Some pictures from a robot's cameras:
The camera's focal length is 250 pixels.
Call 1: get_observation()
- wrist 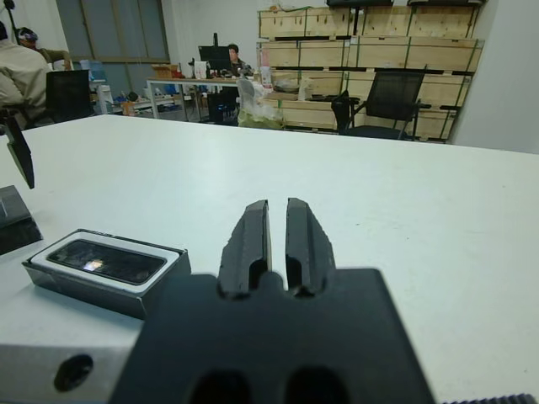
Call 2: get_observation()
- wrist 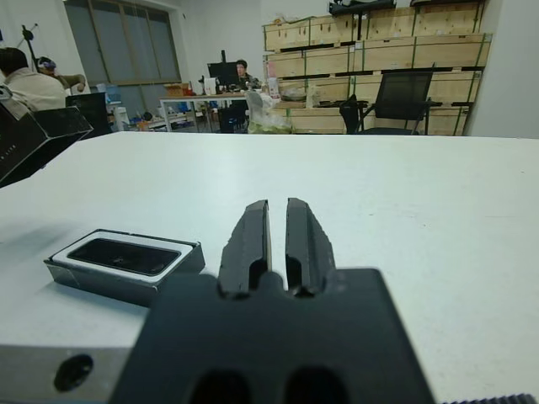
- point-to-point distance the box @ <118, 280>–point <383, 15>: 9.7 feet.
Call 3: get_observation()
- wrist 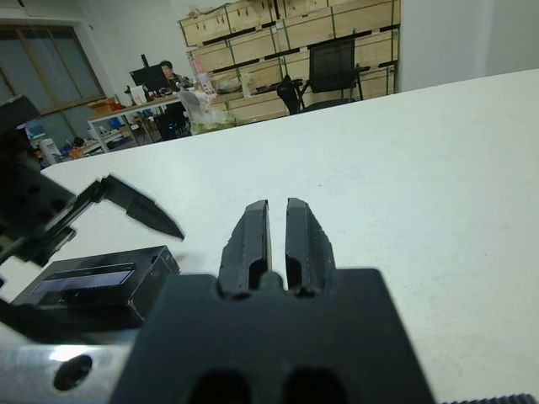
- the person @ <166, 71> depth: 10.5 feet.
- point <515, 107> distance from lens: 1.2 feet.
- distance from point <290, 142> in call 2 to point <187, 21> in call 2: 15.9 feet.
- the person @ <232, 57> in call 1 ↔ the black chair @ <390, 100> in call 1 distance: 7.4 feet.
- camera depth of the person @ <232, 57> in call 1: 10.7 feet.
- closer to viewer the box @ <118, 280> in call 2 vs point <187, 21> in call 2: The box @ <118, 280> in call 2.
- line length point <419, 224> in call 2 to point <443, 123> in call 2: 8.1 feet.
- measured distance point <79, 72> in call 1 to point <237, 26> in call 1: 9.0 feet.
